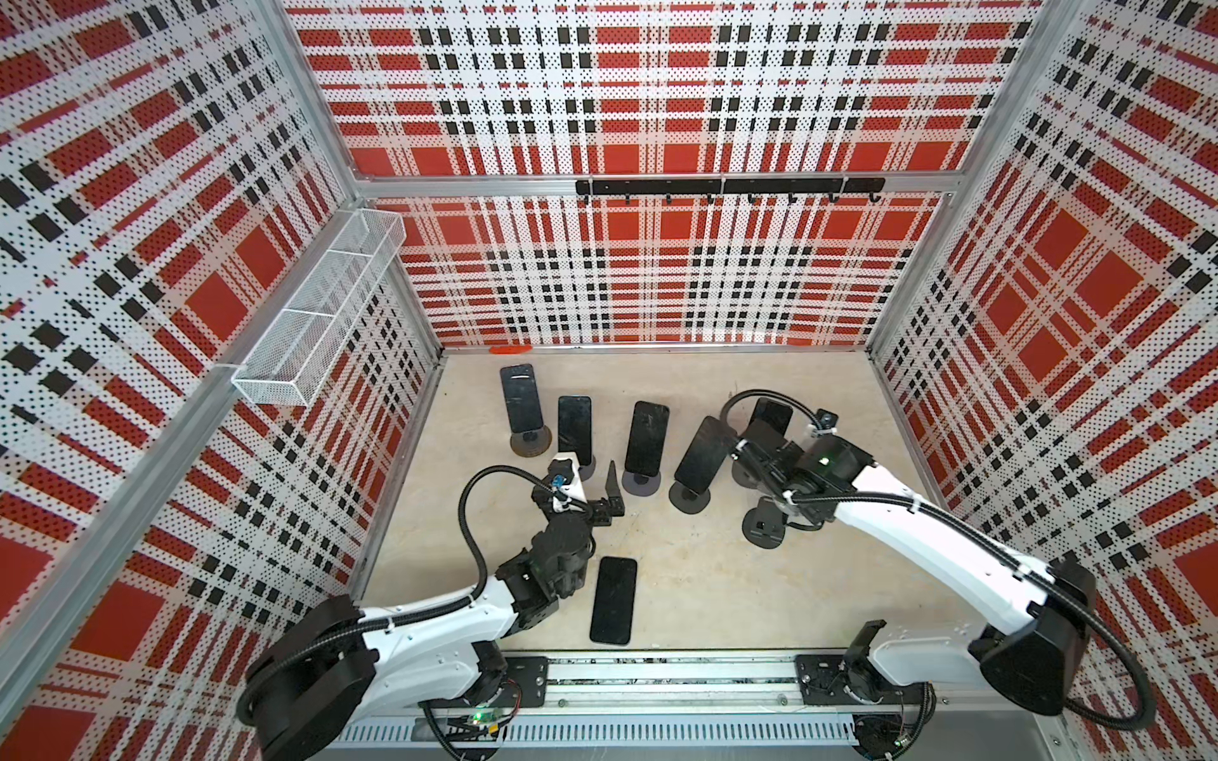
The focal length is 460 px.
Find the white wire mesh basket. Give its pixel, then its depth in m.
(289, 366), 0.694 m
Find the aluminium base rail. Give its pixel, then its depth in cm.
(592, 703), 74.0 cm
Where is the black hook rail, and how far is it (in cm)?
(708, 186), 89.6 cm
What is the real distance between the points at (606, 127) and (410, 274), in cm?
57.1
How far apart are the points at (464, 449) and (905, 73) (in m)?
1.107
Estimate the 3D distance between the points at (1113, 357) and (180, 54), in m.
1.299
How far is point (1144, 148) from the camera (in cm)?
60.8
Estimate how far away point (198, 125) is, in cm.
60.6
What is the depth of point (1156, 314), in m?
0.595
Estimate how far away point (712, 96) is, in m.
0.806
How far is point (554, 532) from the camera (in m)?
0.597
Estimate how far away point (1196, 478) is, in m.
0.556
